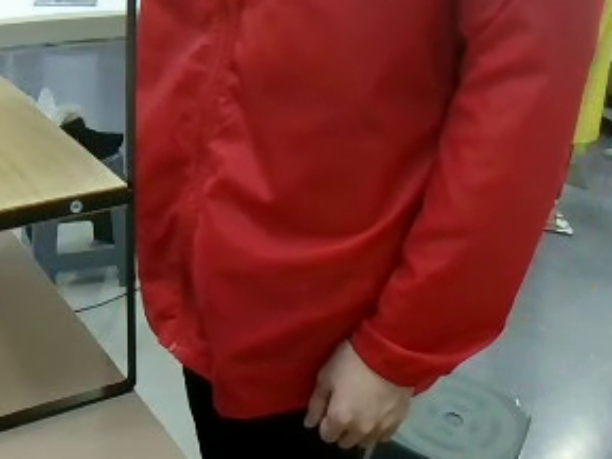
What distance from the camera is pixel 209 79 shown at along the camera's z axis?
56.8cm

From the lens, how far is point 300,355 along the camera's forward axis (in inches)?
23.59

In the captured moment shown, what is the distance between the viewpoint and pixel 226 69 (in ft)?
1.82

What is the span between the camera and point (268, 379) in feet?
2.02

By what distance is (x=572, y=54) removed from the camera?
46.4cm

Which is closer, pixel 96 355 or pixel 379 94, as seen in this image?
pixel 379 94

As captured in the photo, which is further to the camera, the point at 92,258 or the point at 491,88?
the point at 92,258

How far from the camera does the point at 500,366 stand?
224.6cm

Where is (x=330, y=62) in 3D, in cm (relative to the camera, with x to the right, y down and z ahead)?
(1.7, -11.1, 50.1)

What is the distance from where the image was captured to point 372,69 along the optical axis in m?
0.50

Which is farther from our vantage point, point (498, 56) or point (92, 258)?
point (92, 258)

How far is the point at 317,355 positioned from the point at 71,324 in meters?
0.20

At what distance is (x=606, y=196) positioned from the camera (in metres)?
3.72

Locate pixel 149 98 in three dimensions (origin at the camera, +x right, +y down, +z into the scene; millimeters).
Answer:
(-127, -110, 622)

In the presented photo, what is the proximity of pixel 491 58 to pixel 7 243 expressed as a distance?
0.50 m

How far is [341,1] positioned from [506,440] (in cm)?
96.9

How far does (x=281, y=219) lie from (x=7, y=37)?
4.586 feet

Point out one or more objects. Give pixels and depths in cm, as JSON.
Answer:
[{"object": "shelf", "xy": [13, 192], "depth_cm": 44.5}]
